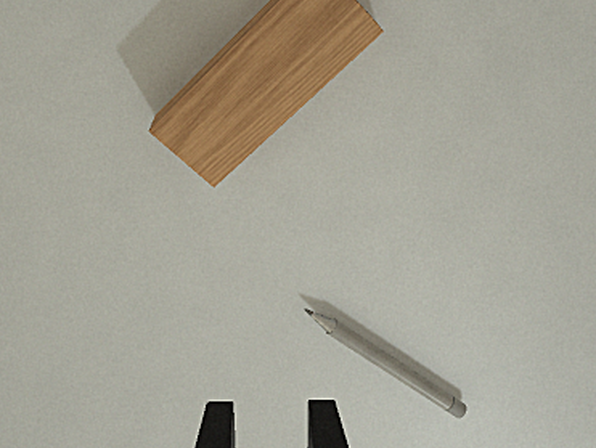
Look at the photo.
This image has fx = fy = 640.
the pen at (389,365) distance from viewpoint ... 38.9 cm
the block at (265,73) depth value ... 28.3 cm
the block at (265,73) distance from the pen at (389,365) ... 19.7 cm
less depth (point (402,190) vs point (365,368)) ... Point (402,190)
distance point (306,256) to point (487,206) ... 10.2 cm
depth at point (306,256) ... 35.9 cm
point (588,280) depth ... 37.8 cm
